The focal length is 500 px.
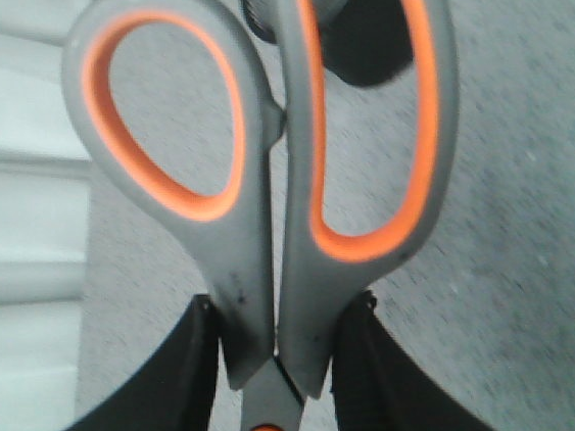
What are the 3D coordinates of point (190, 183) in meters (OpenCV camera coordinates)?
(-0.090, -0.030, 0.463)

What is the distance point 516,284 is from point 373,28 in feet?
0.601

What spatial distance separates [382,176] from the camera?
1.131ft

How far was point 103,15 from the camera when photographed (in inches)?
3.20

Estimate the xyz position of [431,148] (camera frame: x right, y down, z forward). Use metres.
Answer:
(0.027, -0.013, 0.095)

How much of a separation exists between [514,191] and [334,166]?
0.408ft

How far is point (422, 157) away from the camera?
0.097m

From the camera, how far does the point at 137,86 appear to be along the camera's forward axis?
0.531 meters

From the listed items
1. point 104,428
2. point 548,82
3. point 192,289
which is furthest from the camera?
point 192,289

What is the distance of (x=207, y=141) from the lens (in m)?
0.457

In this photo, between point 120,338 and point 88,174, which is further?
point 88,174

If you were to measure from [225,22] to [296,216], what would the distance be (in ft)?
0.123

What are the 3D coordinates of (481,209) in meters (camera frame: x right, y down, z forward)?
(0.115, -0.004, 0.303)

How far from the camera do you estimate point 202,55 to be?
474mm

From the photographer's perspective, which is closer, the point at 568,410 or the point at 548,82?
the point at 568,410

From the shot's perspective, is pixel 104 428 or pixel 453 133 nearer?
pixel 104 428

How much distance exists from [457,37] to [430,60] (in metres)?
0.264

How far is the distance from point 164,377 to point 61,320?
0.494 metres

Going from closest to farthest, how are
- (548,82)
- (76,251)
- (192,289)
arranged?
(548,82) → (192,289) → (76,251)

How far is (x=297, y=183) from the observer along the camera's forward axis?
0.095 metres

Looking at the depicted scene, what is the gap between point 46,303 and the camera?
1.700ft

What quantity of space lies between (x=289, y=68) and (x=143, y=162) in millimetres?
32

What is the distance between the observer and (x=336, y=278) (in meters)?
0.102
